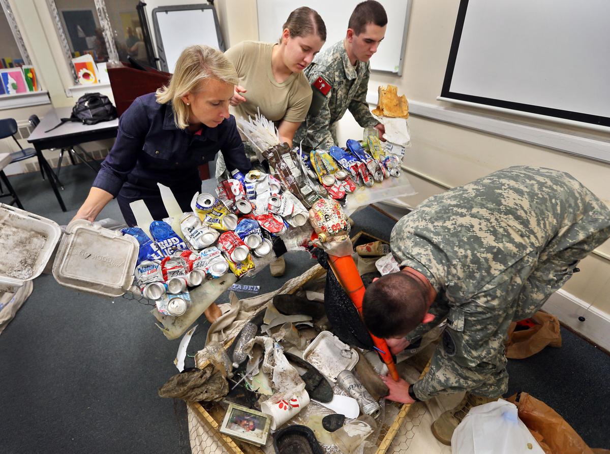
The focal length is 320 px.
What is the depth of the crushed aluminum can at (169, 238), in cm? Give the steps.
Edges: (153, 221), (176, 252)
Real size: about 15.6 cm
Size in the image = sqrt((176 - 153)^2 + (252 - 221)^2) = 39 px
Distance = focal length * real size / size in the image = 320 * 15.6 / 39 = 128.0 cm
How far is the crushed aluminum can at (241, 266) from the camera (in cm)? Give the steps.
Edges: (229, 269), (254, 263)
Real size: about 10.2 cm
Size in the image = sqrt((254 - 229)^2 + (269 - 263)^2) = 26 px
Distance = focal length * real size / size in the image = 320 * 10.2 / 26 = 125.5 cm
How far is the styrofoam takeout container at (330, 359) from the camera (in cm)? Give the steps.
Edges: (314, 338), (351, 370)
Real size: about 23.4 cm
Size in the image = sqrt((351 - 314)^2 + (370 - 338)^2) = 49 px
Distance = focal length * real size / size in the image = 320 * 23.4 / 49 = 152.8 cm
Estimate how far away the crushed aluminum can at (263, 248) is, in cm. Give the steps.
Edges: (270, 241), (256, 256)
Real size: about 8.8 cm
Size in the image = sqrt((270 - 256)^2 + (256 - 241)^2) = 21 px
Distance = focal length * real size / size in the image = 320 * 8.8 / 21 = 134.1 cm
